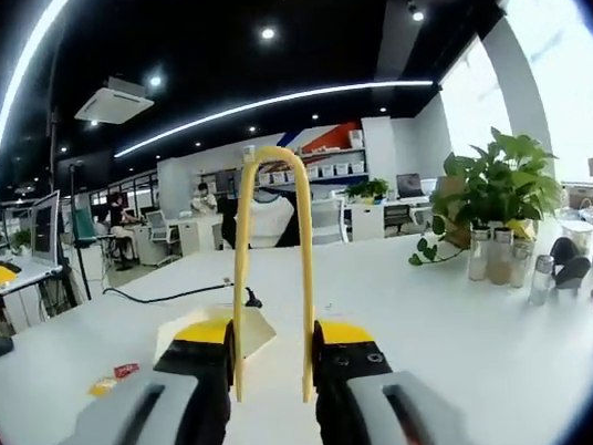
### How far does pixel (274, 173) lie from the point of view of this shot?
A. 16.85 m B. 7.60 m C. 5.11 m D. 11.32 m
C

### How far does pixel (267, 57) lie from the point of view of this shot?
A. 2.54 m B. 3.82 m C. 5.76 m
A

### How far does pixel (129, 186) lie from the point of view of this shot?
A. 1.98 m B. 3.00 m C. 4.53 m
C

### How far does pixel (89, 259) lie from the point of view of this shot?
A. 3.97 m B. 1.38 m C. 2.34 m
B

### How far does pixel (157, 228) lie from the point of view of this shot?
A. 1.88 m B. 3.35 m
B

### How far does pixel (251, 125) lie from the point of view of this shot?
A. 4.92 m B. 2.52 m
A

